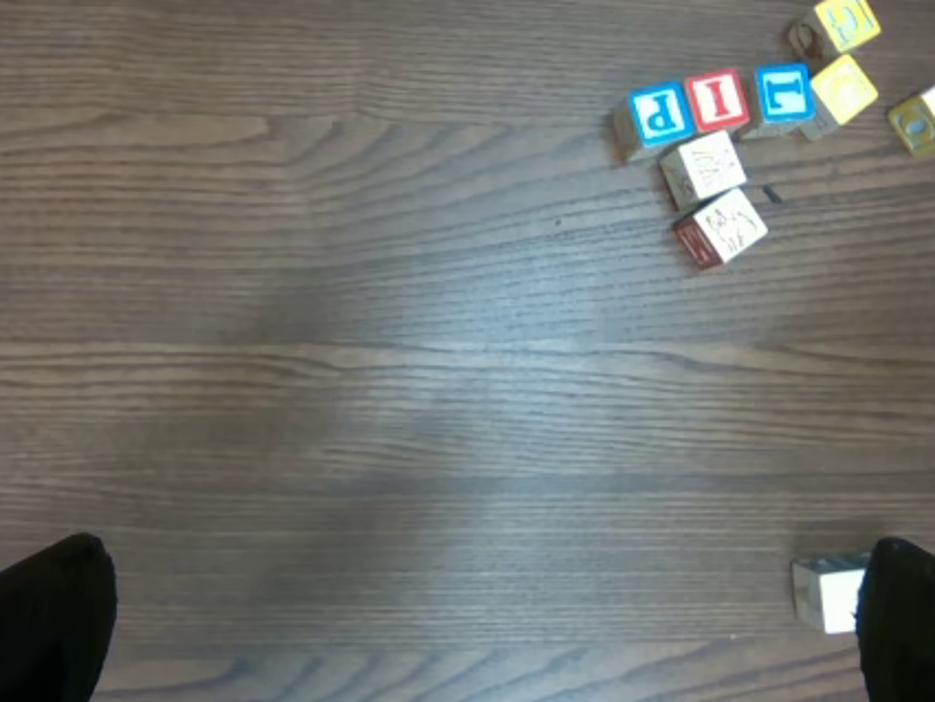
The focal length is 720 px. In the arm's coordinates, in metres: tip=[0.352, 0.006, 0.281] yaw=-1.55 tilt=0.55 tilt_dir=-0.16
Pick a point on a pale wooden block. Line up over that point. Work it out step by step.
Pale wooden block: at (705, 170)
Going straight down, the gripper lands at: (413, 434)
Offset right in the picture ≈ 0.151 m
Offset up in the picture ≈ 0.140 m
Picture right, in the arm's axes = (cos(yaw), sin(yaw)) = (cos(-1.55), sin(-1.55)) = (0.021, -1.000)
Picture up, in the arm's axes = (-sin(yaw), cos(yaw)) = (1.000, 0.021)
Move = offset right * picture right + offset up * picture up = 0.151 * (0.021, -1.000) + 0.140 * (1.000, 0.021) = (0.143, -0.148) m
New position = tip + move = (0.352, 0.006) + (0.143, -0.148) = (0.495, -0.142) m
Distance to move = sqrt(0.143^2 + (-0.148)^2) = 0.206 m
Lined up already (within 0.02 m)? 0.206 >= 0.02, so no
